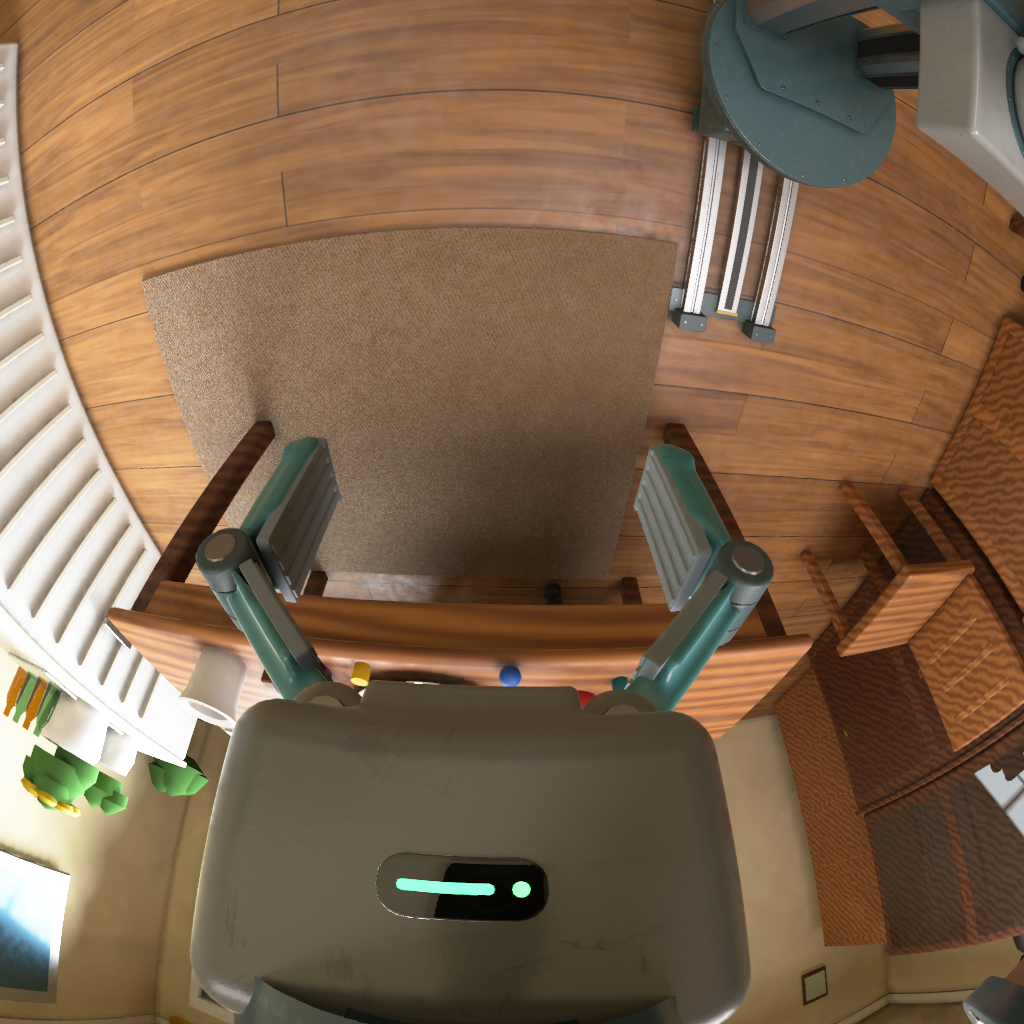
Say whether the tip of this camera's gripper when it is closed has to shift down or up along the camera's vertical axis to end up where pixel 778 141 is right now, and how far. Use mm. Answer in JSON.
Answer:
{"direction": "up", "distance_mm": 640}

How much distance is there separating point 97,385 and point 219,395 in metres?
0.570

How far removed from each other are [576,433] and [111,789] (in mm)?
2279

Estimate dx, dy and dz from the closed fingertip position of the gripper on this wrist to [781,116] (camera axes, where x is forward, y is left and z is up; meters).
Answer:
(0.328, -0.480, 0.680)

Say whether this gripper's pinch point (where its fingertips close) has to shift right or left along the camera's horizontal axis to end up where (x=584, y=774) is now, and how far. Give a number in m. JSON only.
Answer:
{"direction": "right", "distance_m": 0.016}

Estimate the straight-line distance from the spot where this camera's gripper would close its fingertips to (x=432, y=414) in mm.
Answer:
1069

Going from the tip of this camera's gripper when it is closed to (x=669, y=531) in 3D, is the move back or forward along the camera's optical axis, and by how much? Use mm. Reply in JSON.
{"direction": "back", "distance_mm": 23}

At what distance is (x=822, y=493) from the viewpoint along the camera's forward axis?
1351mm

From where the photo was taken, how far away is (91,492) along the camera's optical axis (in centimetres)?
113.0

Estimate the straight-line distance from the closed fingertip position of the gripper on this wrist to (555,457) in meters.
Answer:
1.132

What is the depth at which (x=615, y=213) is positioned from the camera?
818mm

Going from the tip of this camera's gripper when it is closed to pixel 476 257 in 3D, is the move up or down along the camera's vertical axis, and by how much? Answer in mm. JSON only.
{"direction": "up", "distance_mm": 550}

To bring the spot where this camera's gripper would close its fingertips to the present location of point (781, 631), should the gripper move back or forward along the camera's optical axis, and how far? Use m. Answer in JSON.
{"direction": "forward", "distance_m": 0.535}

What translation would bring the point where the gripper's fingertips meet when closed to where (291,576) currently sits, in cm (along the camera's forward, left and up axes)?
(-3.1, 4.9, -2.9)

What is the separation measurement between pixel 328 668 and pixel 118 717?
4.828 feet

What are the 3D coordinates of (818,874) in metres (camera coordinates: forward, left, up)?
(1.642, -1.879, -2.222)

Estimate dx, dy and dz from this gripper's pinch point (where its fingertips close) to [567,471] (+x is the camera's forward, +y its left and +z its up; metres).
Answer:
(1.148, -0.168, 0.104)

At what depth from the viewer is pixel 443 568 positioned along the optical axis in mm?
1568

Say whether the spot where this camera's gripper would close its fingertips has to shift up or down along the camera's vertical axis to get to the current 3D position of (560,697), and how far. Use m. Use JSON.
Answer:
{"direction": "down", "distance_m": 0.040}

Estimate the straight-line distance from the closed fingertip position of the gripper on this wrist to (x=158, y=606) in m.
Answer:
0.866
